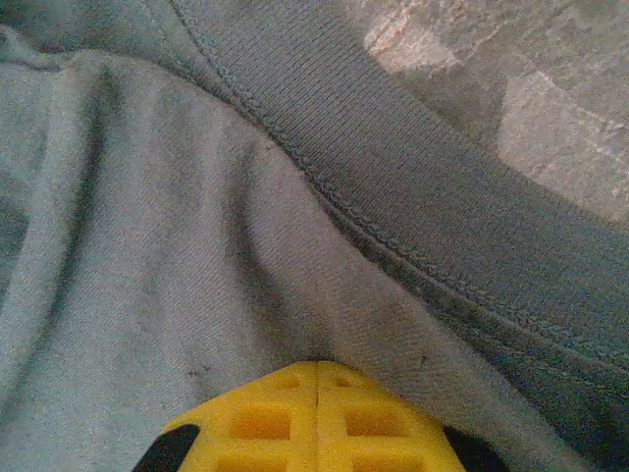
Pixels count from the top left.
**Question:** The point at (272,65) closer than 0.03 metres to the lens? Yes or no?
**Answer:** no

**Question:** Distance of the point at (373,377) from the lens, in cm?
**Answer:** around 7.8 centimetres

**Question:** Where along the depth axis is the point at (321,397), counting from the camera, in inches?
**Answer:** around 2.9 inches

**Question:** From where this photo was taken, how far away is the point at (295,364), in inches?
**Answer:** around 3.4 inches

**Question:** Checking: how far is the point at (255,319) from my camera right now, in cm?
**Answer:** around 8.8 centimetres

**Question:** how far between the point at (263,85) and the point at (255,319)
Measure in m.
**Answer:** around 0.049 metres

